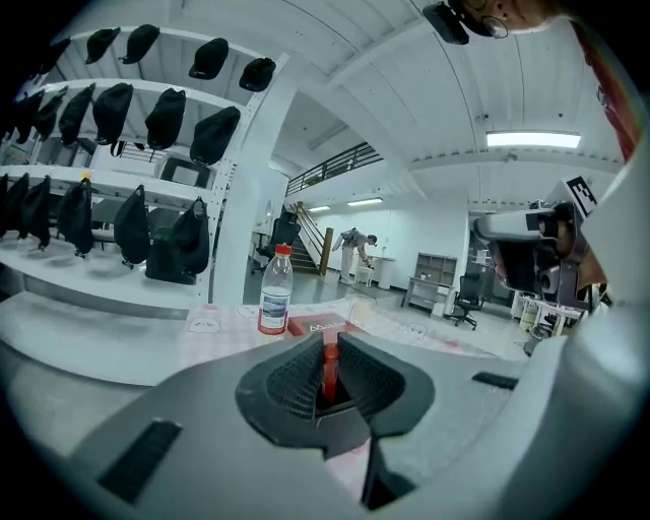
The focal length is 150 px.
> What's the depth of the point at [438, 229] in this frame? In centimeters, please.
303.6 cm
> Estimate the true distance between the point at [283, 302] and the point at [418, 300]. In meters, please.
3.627 m
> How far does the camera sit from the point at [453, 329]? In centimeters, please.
207.9 cm
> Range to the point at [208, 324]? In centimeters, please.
31.0 cm
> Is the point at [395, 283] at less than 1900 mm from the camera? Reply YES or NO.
NO
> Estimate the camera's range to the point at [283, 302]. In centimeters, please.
30.6 cm
